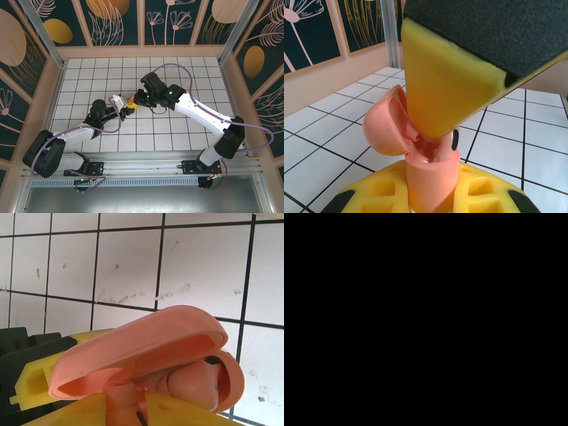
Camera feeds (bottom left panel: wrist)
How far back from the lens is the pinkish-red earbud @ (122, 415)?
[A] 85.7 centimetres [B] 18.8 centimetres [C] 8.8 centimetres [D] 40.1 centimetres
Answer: C
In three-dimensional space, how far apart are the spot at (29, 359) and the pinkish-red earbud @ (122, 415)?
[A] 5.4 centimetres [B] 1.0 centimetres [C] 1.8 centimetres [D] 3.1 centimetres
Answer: A
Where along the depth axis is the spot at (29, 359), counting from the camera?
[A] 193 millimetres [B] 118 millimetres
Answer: B
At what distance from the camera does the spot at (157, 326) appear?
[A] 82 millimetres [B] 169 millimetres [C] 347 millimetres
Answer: A
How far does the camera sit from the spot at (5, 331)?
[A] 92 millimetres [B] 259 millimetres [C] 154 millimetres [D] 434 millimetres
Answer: C
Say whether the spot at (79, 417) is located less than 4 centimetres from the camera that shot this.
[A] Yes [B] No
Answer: B
